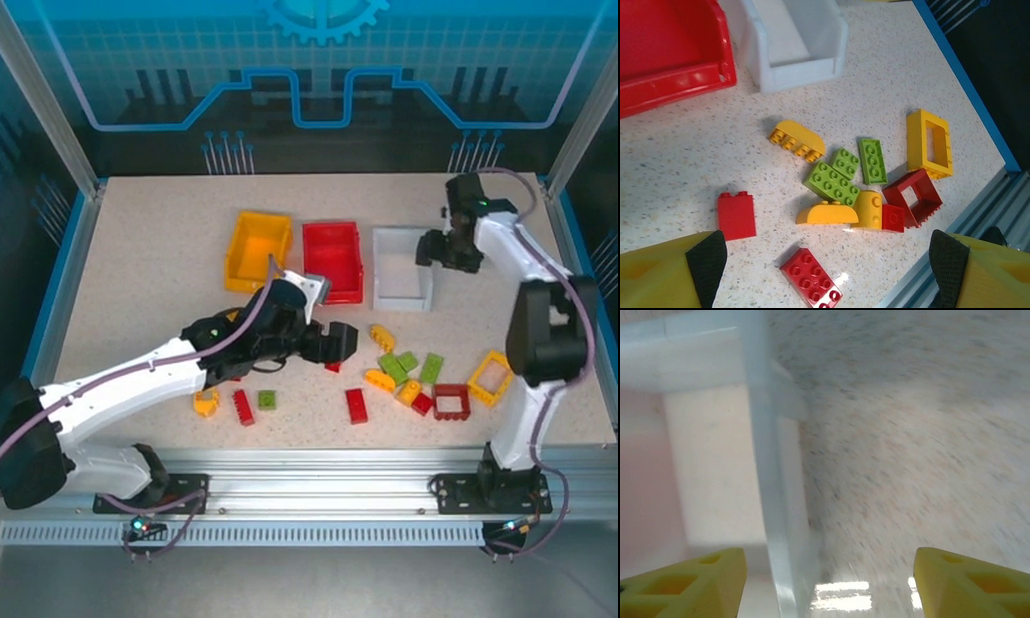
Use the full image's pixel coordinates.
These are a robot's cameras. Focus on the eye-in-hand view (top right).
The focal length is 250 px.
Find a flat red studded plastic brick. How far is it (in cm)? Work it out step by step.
Pixel: (811, 277)
Edge pixels: (797, 292), (825, 271)
Size in pixels = sqrt((825 - 797)^2 + (292 - 271)^2) = 35 px
True size ≈ 3.4 cm
Distance from the camera = focal length * true size / size in pixels = 250 * 3.4 / 35 = 24.3 cm
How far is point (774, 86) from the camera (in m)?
0.281
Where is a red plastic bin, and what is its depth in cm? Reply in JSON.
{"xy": [665, 57], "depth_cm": 26.4}
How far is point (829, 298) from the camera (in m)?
0.252
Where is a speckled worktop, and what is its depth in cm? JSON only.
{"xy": [683, 167], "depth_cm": 24.4}
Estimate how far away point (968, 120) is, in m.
0.510
